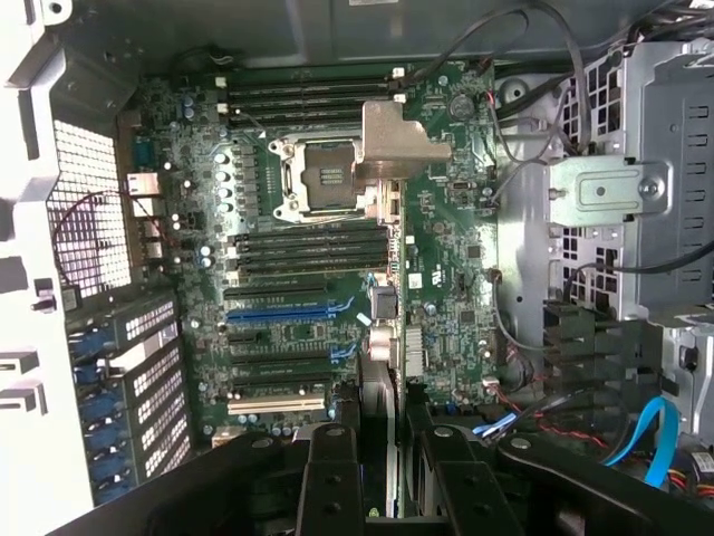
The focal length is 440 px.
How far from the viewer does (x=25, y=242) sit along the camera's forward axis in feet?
0.755

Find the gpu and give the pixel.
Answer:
[394, 139]

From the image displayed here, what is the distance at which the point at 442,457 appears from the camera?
9.7 centimetres

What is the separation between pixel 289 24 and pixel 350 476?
0.295 meters

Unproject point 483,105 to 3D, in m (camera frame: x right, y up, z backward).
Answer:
(0.109, 0.143, -0.371)

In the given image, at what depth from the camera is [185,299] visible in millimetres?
387

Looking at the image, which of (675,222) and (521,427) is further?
(521,427)

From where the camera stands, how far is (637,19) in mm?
314

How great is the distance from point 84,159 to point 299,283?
0.603ft

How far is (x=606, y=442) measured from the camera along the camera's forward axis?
13.00 inches

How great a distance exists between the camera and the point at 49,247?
0.758 ft

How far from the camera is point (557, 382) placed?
33.8 cm

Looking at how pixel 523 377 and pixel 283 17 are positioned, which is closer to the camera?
pixel 283 17

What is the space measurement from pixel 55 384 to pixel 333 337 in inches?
8.35

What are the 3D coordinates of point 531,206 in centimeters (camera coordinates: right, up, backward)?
(16.0, 6.2, -39.9)

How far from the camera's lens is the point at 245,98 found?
0.363m

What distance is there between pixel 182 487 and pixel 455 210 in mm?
336

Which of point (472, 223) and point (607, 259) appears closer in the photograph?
point (607, 259)
